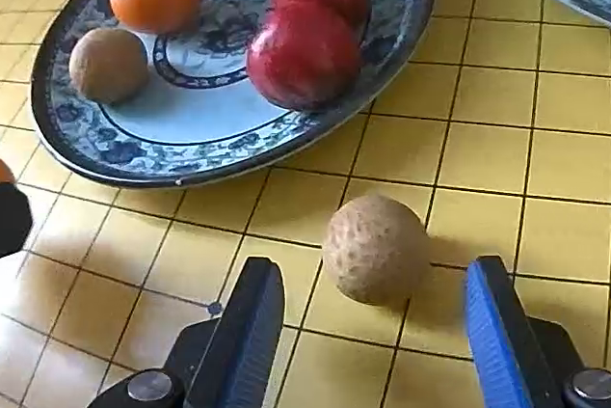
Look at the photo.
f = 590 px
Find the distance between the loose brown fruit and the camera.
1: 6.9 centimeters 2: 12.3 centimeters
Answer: 2: 12.3 centimeters
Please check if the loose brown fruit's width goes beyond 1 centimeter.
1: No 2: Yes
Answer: 2: Yes
